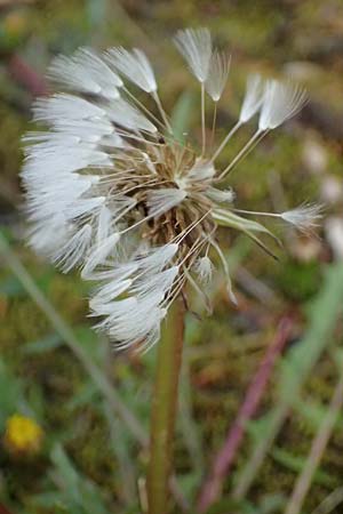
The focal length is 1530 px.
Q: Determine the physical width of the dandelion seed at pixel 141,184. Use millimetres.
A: 42
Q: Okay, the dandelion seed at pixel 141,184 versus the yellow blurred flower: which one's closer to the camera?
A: dandelion seed
